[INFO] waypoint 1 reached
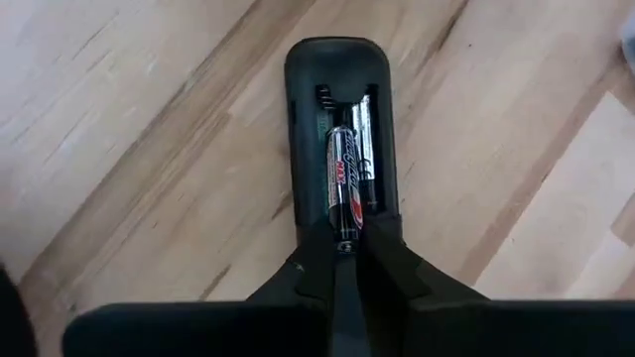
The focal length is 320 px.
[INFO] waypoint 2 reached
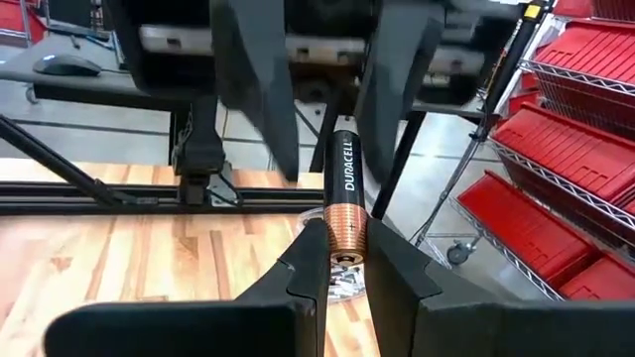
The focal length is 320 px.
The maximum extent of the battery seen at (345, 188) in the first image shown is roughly 4.1 centimeters.
